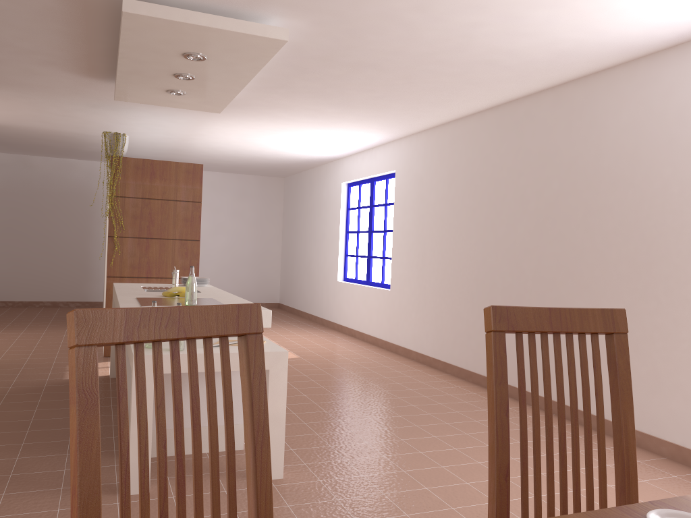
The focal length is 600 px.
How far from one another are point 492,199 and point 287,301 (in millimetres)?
6266

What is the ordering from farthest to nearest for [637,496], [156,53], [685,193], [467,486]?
1. [156,53]
2. [685,193]
3. [467,486]
4. [637,496]

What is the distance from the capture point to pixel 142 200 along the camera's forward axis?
6.04 metres

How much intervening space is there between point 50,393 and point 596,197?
13.9 feet

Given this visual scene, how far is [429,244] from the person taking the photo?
6.31 meters

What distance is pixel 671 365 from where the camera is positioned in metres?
3.61

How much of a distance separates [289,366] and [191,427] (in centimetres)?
494

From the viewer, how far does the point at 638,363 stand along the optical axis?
3.83 metres

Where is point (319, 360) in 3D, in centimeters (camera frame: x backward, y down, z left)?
(-626, 106, 27)

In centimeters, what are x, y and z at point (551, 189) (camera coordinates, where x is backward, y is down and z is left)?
(-462, -54, -159)

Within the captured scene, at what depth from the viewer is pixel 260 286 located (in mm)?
11352

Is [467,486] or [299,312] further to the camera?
[299,312]

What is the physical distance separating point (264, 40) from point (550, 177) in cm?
245

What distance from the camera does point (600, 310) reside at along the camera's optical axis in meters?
1.35

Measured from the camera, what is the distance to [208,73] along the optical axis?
4.19 metres

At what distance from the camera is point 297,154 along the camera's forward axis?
848 centimetres

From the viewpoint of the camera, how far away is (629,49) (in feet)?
12.3

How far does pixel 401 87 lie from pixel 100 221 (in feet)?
23.6

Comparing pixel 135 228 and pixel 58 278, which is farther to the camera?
pixel 58 278

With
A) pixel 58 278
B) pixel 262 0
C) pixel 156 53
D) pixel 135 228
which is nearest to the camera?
pixel 262 0

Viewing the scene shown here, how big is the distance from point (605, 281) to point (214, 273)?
8090 mm

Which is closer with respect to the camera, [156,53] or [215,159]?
[156,53]

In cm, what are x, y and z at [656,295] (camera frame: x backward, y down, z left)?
(-372, 22, -193)
